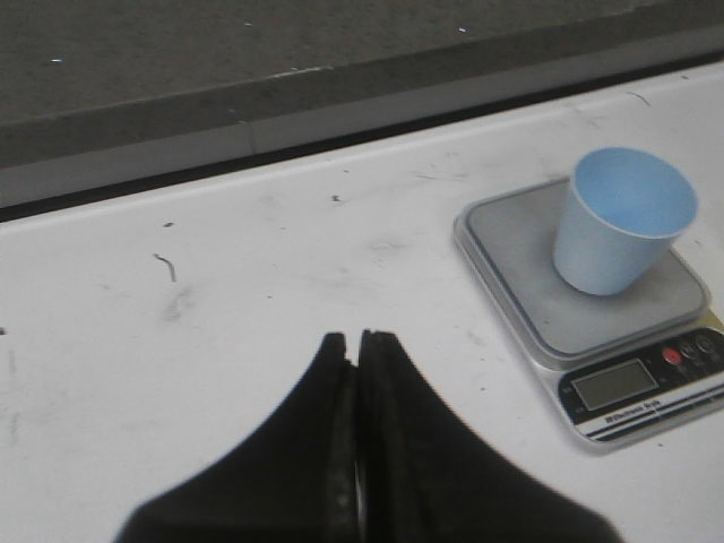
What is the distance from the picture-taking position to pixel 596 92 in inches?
23.51

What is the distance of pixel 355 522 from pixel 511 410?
340 millimetres

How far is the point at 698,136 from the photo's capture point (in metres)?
0.556

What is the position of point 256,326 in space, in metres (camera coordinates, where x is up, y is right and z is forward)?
(-0.060, -0.081, 0.419)

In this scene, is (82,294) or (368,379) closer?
(368,379)

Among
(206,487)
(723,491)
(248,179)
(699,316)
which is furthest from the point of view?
(248,179)

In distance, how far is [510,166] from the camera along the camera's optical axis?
0.528m

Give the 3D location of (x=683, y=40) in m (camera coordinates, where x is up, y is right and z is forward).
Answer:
(0.216, 0.337, 0.587)

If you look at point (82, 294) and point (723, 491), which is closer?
point (723, 491)

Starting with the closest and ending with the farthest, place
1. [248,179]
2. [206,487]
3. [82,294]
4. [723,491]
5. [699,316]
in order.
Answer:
[206,487]
[723,491]
[699,316]
[82,294]
[248,179]

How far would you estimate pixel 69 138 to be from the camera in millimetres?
438

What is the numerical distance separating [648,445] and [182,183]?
0.425m

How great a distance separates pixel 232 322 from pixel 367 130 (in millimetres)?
231

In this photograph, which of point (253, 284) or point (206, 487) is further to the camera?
point (253, 284)

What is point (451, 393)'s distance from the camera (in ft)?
1.275

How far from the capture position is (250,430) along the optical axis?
1.218 feet

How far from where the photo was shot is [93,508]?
339mm

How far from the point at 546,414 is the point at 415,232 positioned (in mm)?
179

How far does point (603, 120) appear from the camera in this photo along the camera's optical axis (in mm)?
569

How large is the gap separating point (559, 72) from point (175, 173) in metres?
0.388

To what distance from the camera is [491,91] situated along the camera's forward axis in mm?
551

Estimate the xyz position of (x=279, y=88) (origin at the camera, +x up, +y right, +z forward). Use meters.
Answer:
(0.131, -0.069, 0.462)

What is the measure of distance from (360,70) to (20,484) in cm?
38.5
